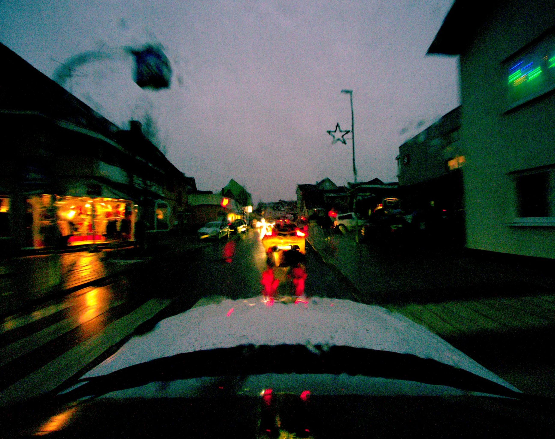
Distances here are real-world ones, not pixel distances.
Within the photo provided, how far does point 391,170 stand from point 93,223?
16139 millimetres

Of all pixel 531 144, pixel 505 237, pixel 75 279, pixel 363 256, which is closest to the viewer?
pixel 531 144

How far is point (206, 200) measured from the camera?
90.1 feet

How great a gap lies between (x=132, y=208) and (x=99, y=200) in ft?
7.04

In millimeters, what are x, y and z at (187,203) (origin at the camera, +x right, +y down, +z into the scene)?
(-12222, -1953, 27145)

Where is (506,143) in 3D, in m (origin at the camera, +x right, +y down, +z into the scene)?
(5.54, -1.83, 5.13)

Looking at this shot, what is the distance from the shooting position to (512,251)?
5056 millimetres

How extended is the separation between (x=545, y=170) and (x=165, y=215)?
21.3 meters

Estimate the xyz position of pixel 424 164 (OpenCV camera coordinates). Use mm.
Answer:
(17604, -6541, 25617)

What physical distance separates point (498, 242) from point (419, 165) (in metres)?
25.4

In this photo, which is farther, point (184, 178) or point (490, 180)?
point (184, 178)

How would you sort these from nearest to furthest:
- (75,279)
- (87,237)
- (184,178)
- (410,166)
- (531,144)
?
(531,144), (75,279), (87,237), (184,178), (410,166)

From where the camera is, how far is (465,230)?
6.18 meters

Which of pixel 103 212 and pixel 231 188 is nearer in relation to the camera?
pixel 103 212

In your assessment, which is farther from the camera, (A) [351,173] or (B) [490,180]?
(A) [351,173]

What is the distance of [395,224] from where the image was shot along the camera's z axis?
1003 cm

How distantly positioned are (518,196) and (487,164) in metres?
1.05

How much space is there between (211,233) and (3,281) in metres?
10.7

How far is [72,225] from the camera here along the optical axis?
11398 millimetres

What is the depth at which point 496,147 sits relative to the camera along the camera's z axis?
5333mm

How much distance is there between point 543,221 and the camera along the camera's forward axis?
4519mm

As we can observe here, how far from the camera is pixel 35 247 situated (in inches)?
395

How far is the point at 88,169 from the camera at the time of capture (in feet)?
36.6
